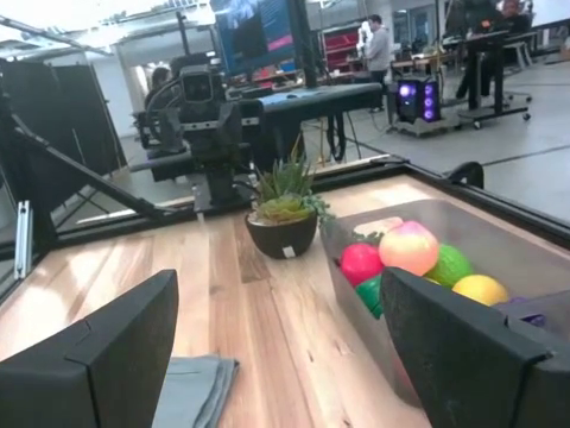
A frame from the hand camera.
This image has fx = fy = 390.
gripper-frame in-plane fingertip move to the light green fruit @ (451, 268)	19 cm right; 12 cm down.
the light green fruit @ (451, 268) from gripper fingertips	32 cm.
